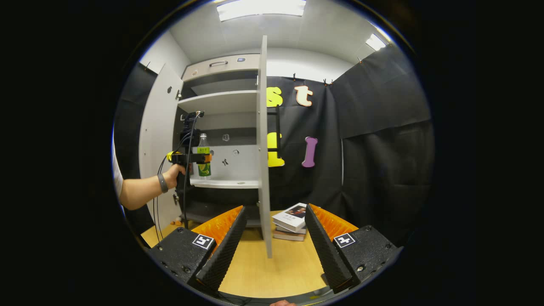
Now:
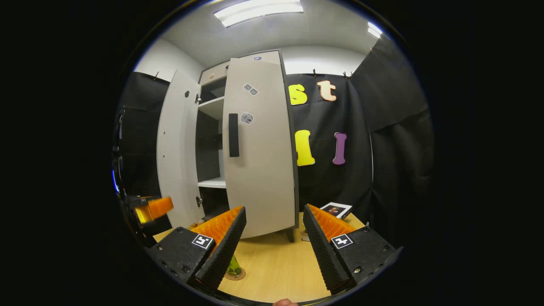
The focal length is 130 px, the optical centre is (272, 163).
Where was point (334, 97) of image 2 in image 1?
[309, 103]
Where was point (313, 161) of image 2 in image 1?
[282, 163]
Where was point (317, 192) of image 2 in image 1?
[285, 192]
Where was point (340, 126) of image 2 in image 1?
[312, 130]
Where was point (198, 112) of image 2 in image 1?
[177, 109]
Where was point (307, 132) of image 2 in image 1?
[278, 135]
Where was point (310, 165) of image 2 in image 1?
[279, 167]
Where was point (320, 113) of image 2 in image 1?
[293, 117]
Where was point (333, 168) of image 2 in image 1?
[301, 171]
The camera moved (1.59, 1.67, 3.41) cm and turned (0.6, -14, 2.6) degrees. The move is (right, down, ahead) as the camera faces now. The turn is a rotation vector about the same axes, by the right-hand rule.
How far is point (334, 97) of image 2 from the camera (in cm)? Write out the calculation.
Same point in image 1: (309, 103)
Lens distortion: too large to triangulate
Estimated depth: about 89.2 cm
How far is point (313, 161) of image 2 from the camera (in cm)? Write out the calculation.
Same point in image 1: (282, 163)
Lens distortion: small
With the camera's turn undone = (282, 163) rotated by (-0.6, 14, -2.6) degrees = (315, 163)
Shift in x = 315 - 313 = 2 px, too small to triangulate
Estimated depth: about 94.7 cm
